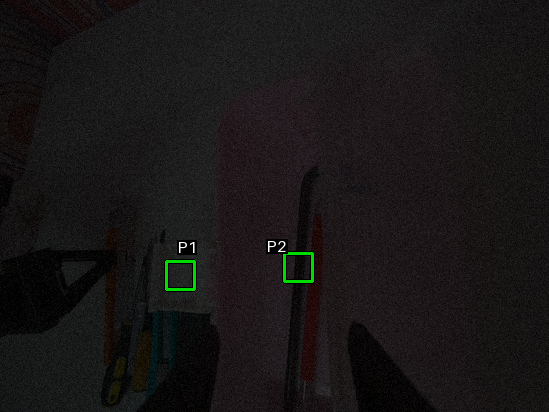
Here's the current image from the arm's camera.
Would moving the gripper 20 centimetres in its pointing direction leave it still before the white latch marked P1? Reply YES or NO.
NO
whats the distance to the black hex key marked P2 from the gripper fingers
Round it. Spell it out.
twelve centimetres
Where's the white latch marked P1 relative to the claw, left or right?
left
